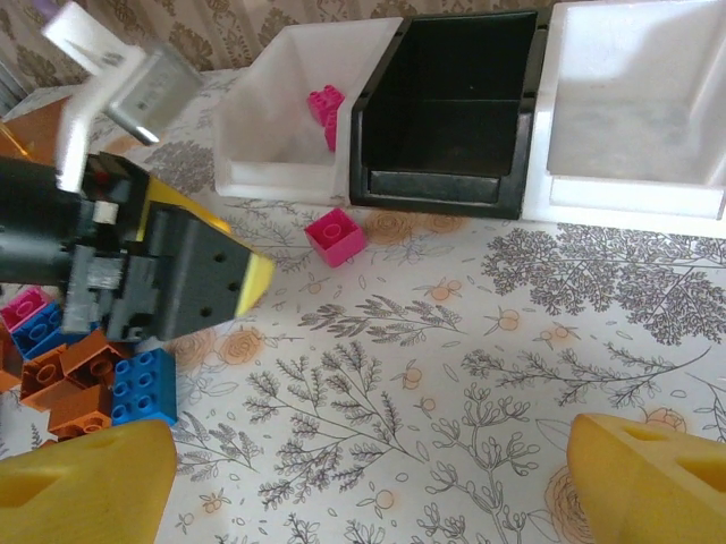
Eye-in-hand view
How far forward must the end effector still travel before its fingertips draw even with the black container at pixel (449, 113)?
=> 0.361 meters
With depth held fixed, what translation aligns the gripper with the black container at pixel (449, 113)?
=> 0.079 meters to the right / 0.031 meters up
